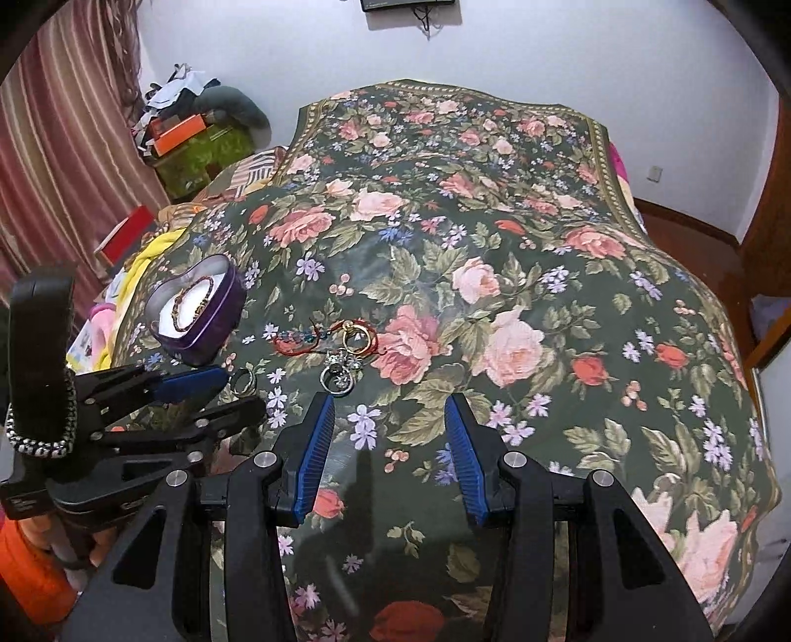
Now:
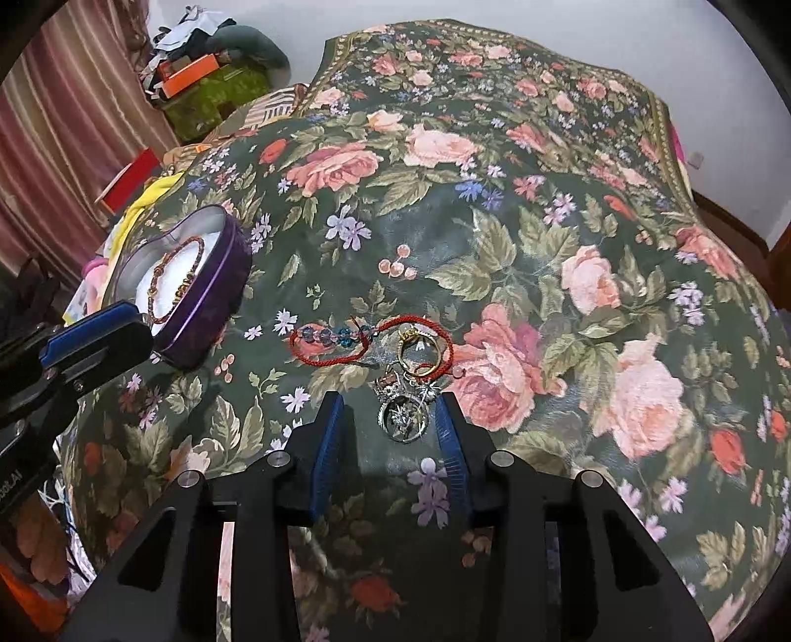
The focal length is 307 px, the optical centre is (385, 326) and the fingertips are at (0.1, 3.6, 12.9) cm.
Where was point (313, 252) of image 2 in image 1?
[288, 284]
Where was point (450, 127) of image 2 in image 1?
[387, 187]
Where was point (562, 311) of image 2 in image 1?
[454, 304]
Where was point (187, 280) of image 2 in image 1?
[203, 303]
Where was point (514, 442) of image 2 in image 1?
[418, 388]
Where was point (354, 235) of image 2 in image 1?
[314, 271]
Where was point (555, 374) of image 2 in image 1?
[447, 343]
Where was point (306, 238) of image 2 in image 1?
[283, 275]
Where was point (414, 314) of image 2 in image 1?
[353, 318]
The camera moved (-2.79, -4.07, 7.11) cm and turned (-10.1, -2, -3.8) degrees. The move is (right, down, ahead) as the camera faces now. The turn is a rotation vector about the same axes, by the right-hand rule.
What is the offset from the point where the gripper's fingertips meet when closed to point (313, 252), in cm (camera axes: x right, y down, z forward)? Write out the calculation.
Same point in image 1: (288, 284)
Lens distortion: small
Without the rotation = (288, 284) rotated by (10.1, 2, 3.8) degrees = (301, 221)
Shift in y = 221 - 252 = -31 px
Pixels from centre = 221 - 326 = -105 px
Depth = (focal length × move down - pixels from centre × move ahead) / shift = (307 × (-4.07) - (-105) × 7.11) / (-31) = (-1249.49 - (-746.55)) / (-31) = -502.94 / (-31) = 16.2 cm
Right of the camera ≈ -4.0 cm
Down from the camera ≈ -4.1 cm
From the fingertips = (right, down, depth) - fingertips = (-4.0, -4.1, 16.2) - (0.1, 3.6, 12.9) = (-4.1, -7.7, 3.3) cm
Would closing now pinch that exact spot? no
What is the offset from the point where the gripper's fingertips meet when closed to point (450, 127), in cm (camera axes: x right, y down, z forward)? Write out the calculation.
Same point in image 1: (387, 187)
Lens distortion: too large to triangulate
Depth ≈ 20.1 cm
Right of the camera ≈ 5.1 cm
Down from the camera ≈ -15.8 cm
From the fingertips = (right, down, depth) - fingertips = (5.1, -15.8, 20.1) - (0.1, 3.6, 12.9) = (5.0, -19.4, 7.2) cm
Would closing now pinch that exact spot? no
